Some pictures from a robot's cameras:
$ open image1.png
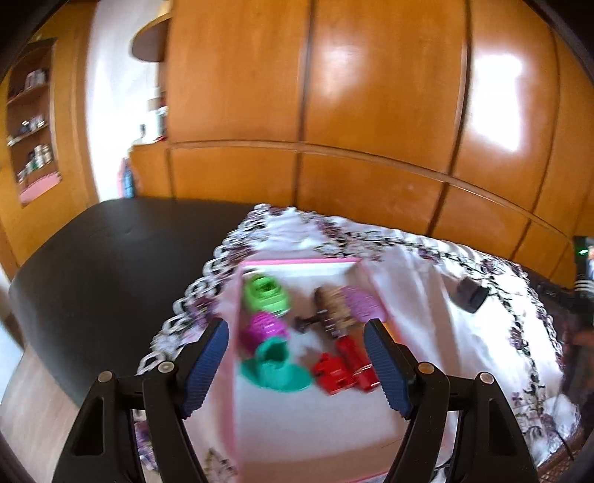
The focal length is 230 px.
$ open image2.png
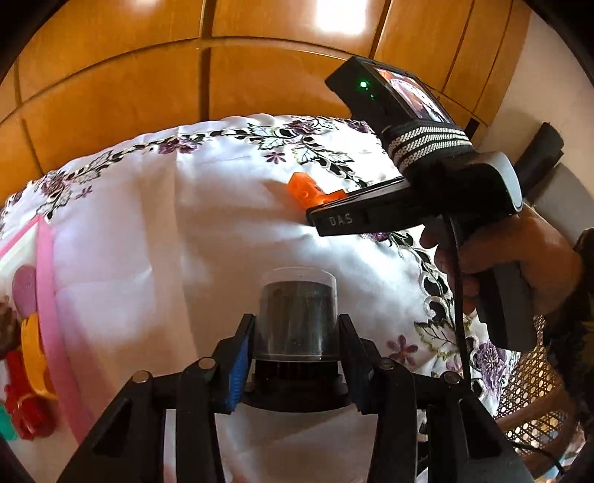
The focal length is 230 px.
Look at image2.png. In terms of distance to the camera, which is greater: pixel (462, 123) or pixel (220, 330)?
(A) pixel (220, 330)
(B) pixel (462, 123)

(B) pixel (462, 123)

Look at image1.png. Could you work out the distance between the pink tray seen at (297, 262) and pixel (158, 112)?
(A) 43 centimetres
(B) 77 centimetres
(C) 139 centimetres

(B) 77 centimetres

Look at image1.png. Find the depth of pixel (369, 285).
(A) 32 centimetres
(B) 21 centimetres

(A) 32 centimetres

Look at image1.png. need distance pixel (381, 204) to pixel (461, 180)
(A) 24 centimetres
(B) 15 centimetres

(A) 24 centimetres

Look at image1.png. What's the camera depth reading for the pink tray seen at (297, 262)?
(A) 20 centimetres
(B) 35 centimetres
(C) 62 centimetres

(B) 35 centimetres

